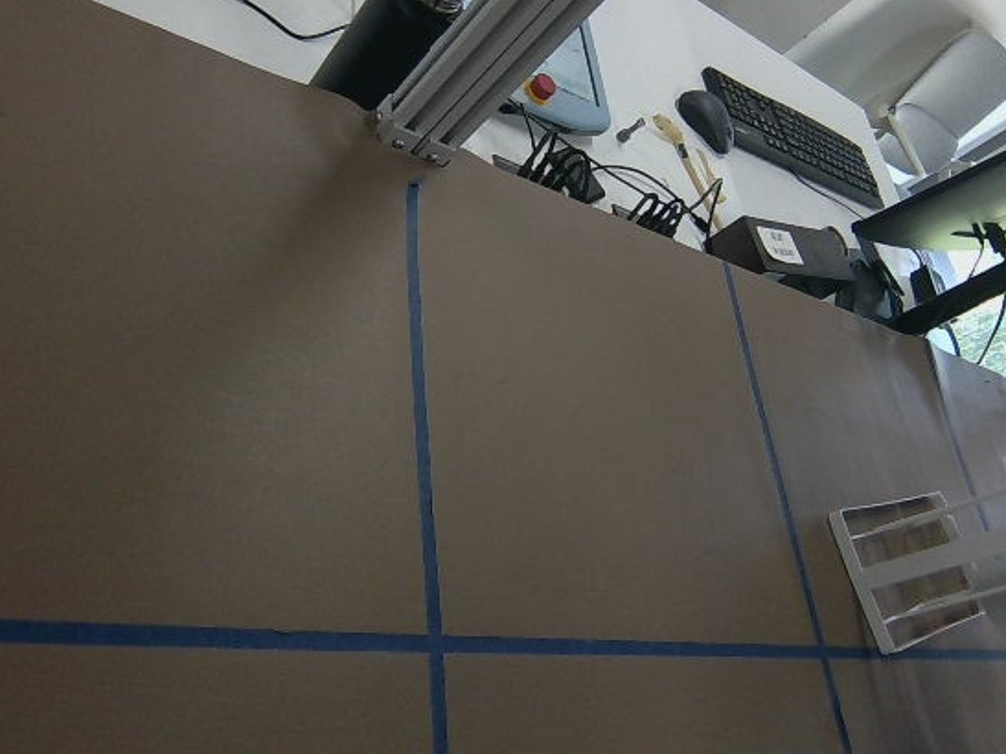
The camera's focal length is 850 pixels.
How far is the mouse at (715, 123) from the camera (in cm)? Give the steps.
Physical span ~ 10.0 cm
Opposite edges: (684, 93), (733, 141)
Span in pixels = sqrt((733 - 684)**2 + (141 - 93)**2) = 69 px
Distance = focal length * physical span / span in pixels = 850 * 10.0 / 69 = 123.2 cm
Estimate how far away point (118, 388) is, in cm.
46.2
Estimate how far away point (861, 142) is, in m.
1.656
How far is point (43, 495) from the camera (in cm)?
41.6
